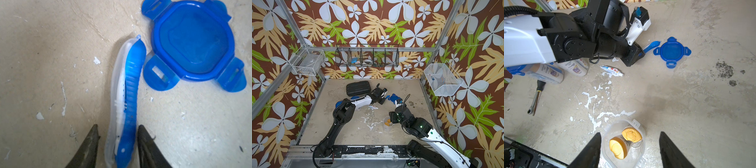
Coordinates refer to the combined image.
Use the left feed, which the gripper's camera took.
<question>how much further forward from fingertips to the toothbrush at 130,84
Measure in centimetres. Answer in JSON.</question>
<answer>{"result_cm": 1.8}</answer>
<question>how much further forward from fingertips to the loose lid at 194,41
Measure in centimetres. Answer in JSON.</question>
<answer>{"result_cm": 5.3}</answer>
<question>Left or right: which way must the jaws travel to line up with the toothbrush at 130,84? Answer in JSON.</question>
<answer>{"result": "right"}</answer>
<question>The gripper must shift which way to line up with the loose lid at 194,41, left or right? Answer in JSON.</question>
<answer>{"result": "right"}</answer>
